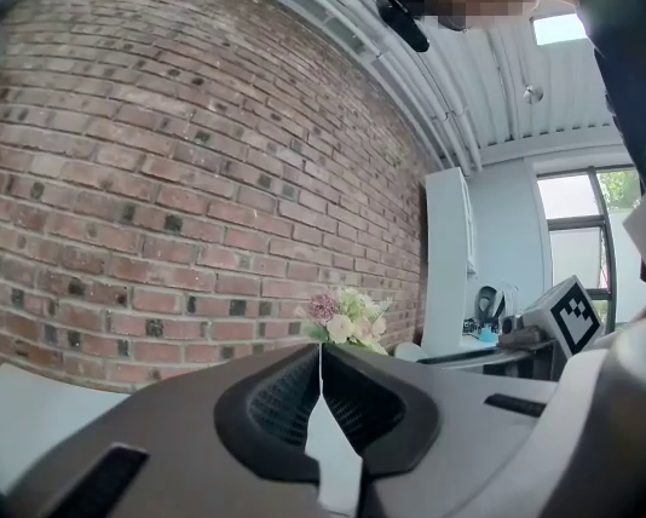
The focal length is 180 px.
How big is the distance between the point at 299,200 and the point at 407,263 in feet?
2.693

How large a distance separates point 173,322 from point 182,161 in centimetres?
38.8

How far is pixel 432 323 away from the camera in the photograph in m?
1.067

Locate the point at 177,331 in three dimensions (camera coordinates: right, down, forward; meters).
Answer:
(-0.339, 0.170, 0.345)

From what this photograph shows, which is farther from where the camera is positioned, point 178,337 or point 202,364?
point 202,364

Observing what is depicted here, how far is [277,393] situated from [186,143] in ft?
1.832

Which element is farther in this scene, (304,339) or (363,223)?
(363,223)

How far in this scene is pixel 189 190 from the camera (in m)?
0.368

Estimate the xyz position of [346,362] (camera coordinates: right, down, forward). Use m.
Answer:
(0.011, 0.049, 0.080)

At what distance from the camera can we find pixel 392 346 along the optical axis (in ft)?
3.172

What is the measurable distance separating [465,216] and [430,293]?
0.564 metres

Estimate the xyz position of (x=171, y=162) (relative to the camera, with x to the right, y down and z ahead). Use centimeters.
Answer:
(-36.5, -23.1, 33.4)

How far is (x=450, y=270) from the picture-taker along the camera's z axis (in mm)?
1045

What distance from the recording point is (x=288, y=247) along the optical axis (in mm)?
551

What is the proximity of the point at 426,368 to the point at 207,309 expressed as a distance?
1.542ft

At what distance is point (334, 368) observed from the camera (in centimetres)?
8.7

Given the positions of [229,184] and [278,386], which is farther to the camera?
[229,184]

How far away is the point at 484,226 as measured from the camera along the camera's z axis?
1.804m

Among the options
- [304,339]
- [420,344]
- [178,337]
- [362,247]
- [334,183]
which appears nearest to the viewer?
[178,337]

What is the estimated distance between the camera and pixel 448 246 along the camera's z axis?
107.7 cm

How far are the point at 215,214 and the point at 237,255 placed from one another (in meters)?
0.119

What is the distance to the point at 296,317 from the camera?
0.563 metres

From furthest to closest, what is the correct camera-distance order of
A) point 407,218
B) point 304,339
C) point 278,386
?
point 407,218
point 304,339
point 278,386
